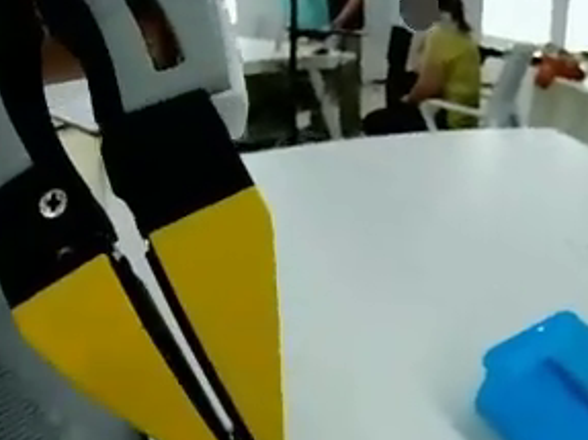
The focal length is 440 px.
Input: For this image, determine the depth of the blue container at (582,418). (in centimeters)
Output: 27.2cm.
Input: Depth reading at the white table at (441,256), in centimeters?
Output: 48.8cm.
Input: If I drew a straight line from the white table at (441,256) to the point at (304,336), how long would it be, in centimeters?
Output: 20.9cm.
Input: Guess how far the point at (384,387) is from the lens. (in centimeters)
Output: 32.0cm.
Input: Estimate depth: the point at (429,70). (in centimeters)
Output: 178.5cm.
Input: Work out how far the blue container at (582,418) is from the point at (384,387). (in centimeters)
Output: 17.8cm.
Input: checking depth order, the point at (304,336) or the point at (349,84) nearer the camera?
Output: The point at (304,336).
Input: What's the depth to the point at (546,78), in centimeters?
Output: 249.4cm.
